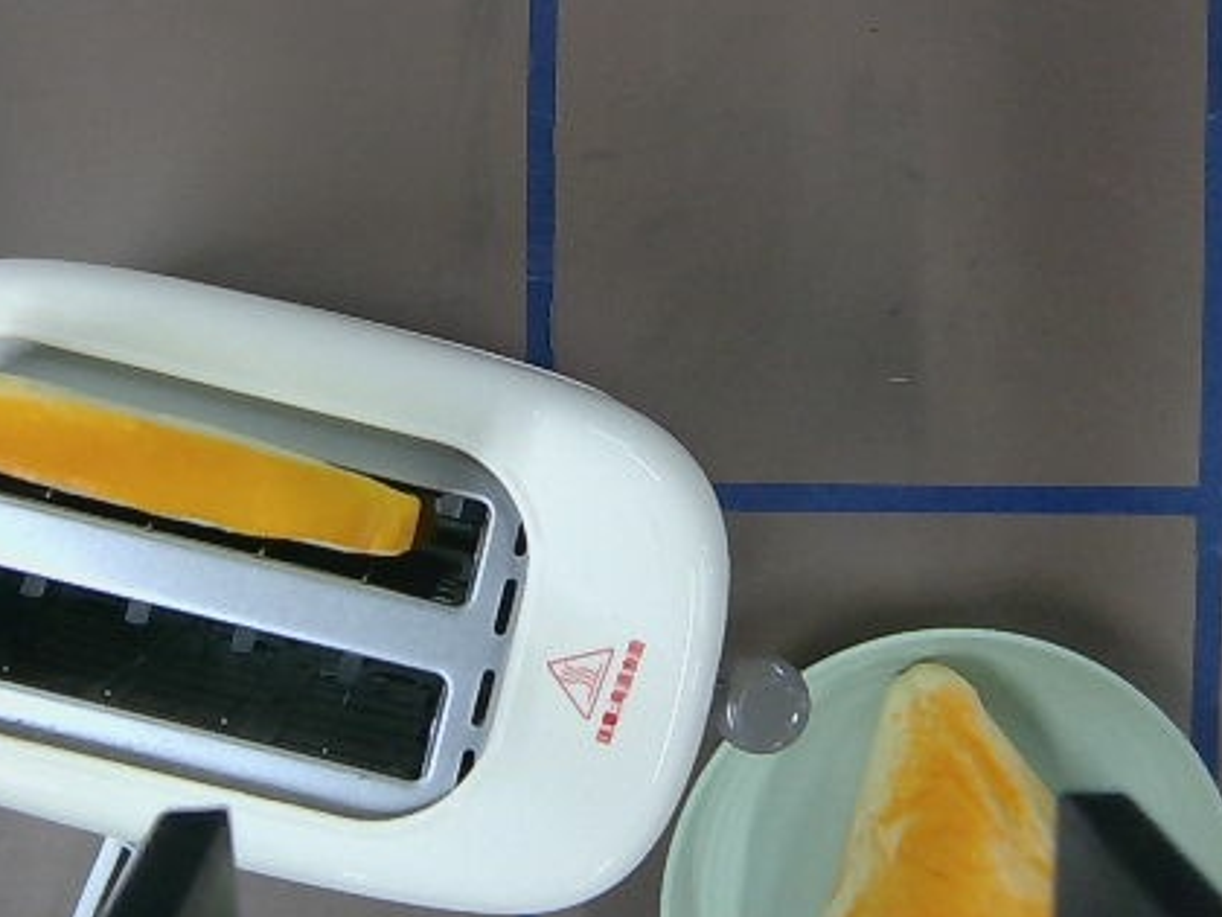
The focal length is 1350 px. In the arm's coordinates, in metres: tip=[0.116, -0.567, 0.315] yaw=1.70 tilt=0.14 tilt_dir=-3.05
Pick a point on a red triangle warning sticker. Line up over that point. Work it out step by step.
Red triangle warning sticker: at (589, 673)
Where the gripper would land: (586, 610)
Error right in the picture ≈ 0.000 m
Error up in the picture ≈ -0.015 m
Picture right, in the arm's axes = (cos(yaw), sin(yaw)) = (cos(1.70), sin(1.70)) = (-0.129, 0.992)
Picture up, in the arm's axes = (-sin(yaw), cos(yaw)) = (-0.992, -0.129)
Move = error right × picture right + error up × picture up = 0.000 × (-0.129, 0.992) + (-0.015) × (-0.992, -0.129) = (0.015, 0.002) m
Goal = tip + move = (0.116, -0.567) + (0.015, 0.002) = (0.131, -0.565) m
Length of the move = √(0.015² + 0.002²) = 0.015 m
Lined up to begin with (within 0.02 m)? 0.015 < 0.02, so yes
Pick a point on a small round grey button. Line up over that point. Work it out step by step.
Small round grey button: at (760, 705)
Where the gripper would land: (586, 610)
Error right in the picture ≈ 0.044 m
Error up in the picture ≈ -0.029 m
Picture right, in the arm's axes = (cos(yaw), sin(yaw)) = (cos(1.70), sin(1.70)) = (-0.129, 0.992)
Picture up, in the arm's axes = (-sin(yaw), cos(yaw)) = (-0.992, -0.129)
Move = error right × picture right + error up × picture up = 0.044 × (-0.129, 0.992) + (-0.029) × (-0.992, -0.129) = (0.023, 0.047) m
Goal = tip + move = (0.116, -0.567) + (0.023, 0.047) = (0.139, -0.520) m
Length of the move = √(0.023² + 0.047²) = 0.052 m
Lined up to begin with (within 0.02 m)? 0.052 ≥ 0.02, so no
